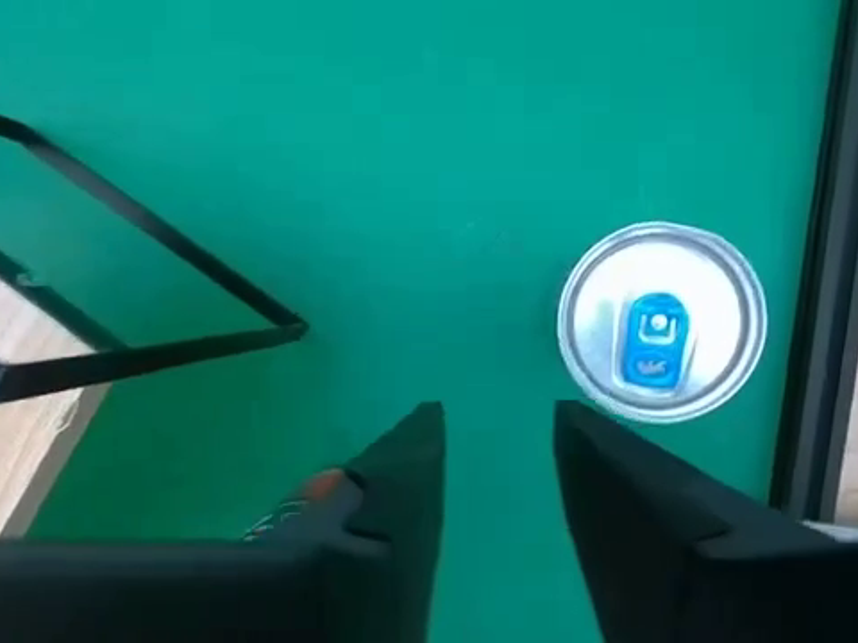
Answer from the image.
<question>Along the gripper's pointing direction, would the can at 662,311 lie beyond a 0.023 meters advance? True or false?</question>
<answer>True</answer>
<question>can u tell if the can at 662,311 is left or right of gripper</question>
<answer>Easy: right.</answer>
